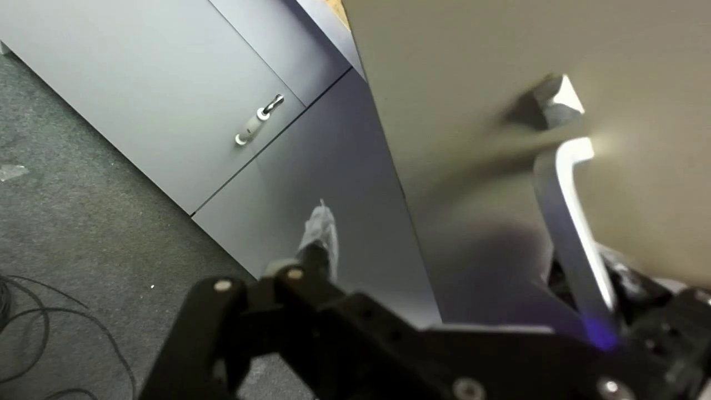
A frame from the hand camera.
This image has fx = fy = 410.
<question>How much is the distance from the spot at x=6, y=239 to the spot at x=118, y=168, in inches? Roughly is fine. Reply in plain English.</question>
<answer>Taking depth into account, the spot at x=6, y=239 and the spot at x=118, y=168 are 10 inches apart.</answer>
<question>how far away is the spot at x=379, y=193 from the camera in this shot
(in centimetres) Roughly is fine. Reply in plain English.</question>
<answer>The spot at x=379, y=193 sits 59 centimetres from the camera.</answer>
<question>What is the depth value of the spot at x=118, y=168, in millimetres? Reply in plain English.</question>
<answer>Measured from the camera, the spot at x=118, y=168 is 1010 millimetres away.</answer>
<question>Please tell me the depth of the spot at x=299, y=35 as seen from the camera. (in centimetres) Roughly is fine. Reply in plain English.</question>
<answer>The estimated depth of the spot at x=299, y=35 from the camera is 48 centimetres.</answer>
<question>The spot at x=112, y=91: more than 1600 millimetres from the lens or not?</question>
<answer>No.</answer>
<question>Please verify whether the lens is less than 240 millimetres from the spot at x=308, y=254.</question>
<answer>Yes.</answer>
